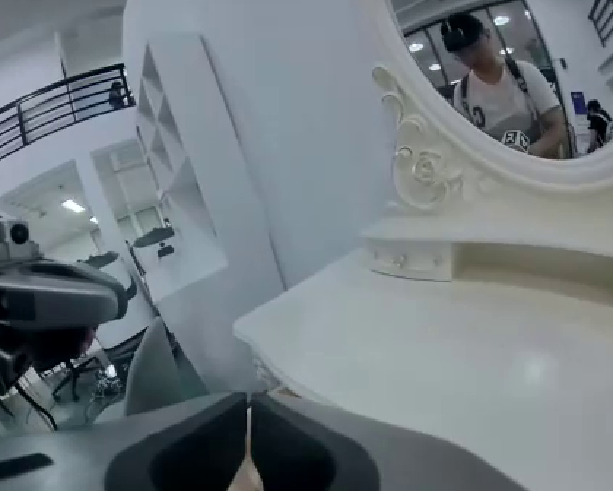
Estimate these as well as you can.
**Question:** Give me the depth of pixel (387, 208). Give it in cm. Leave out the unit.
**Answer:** 54.4

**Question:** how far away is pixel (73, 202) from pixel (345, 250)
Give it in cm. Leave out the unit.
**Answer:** 431.6

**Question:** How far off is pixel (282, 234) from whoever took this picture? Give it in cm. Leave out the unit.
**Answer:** 100.8

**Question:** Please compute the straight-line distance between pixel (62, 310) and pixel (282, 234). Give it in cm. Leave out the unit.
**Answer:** 93.6

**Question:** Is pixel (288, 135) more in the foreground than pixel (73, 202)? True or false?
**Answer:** true

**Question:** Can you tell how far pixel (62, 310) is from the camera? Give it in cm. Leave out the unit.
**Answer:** 7.6

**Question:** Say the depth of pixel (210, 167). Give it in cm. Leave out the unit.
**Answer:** 88.7

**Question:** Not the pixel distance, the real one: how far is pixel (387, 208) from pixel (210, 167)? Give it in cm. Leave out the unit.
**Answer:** 73.3

